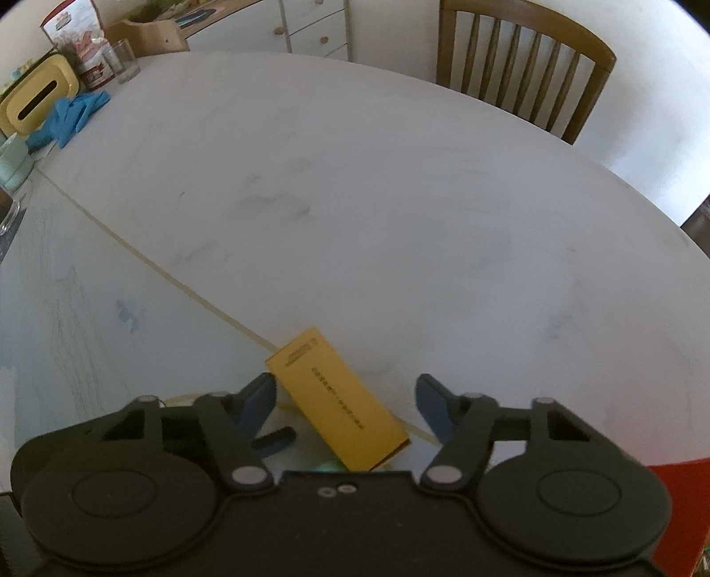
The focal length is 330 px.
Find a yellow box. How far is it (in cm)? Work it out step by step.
Location: (340, 411)
Edges: (310, 424), (361, 382)
Span in the image = sqrt((361 - 310)^2 + (424 - 382)^2) = 66 px
True span: about 3.0 cm
Depth = focal length * true span / span in the image = 330 * 3.0 / 66 = 15.0 cm
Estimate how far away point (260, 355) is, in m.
0.19
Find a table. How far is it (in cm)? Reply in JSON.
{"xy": [355, 200], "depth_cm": 23.2}
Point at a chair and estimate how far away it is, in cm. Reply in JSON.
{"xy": [528, 62], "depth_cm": 60.1}
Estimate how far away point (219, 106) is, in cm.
30.2
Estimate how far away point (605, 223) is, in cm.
21.4
